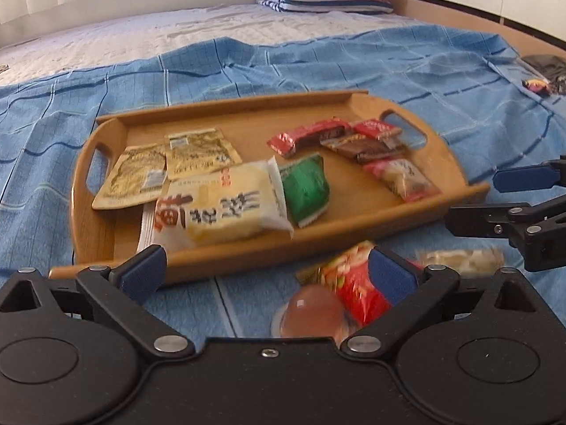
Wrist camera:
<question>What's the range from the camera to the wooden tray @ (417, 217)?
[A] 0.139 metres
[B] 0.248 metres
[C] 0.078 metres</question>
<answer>[B]</answer>
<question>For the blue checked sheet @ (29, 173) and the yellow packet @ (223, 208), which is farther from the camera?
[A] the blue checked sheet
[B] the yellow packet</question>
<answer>[A]</answer>
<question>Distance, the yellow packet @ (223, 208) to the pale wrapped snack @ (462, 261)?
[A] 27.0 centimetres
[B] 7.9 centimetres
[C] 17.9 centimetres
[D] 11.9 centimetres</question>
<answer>[C]</answer>
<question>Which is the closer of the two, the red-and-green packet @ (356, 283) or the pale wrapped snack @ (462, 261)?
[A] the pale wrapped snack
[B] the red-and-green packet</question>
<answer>[B]</answer>
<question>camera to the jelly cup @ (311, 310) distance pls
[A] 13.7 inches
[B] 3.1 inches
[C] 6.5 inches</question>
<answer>[C]</answer>
